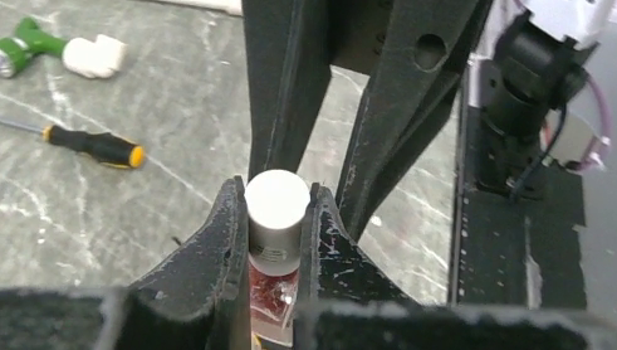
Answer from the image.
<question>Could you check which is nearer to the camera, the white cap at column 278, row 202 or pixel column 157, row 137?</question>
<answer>The white cap at column 278, row 202.</answer>
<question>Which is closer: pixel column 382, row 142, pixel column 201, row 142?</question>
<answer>Pixel column 382, row 142.</answer>
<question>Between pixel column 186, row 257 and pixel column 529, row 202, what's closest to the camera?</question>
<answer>Pixel column 186, row 257.</answer>
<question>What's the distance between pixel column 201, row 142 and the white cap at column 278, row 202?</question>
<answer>45.5cm.</answer>
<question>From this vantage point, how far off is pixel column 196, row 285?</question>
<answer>8.1cm.</answer>
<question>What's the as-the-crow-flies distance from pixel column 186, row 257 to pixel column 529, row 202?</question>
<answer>52.0cm.</answer>
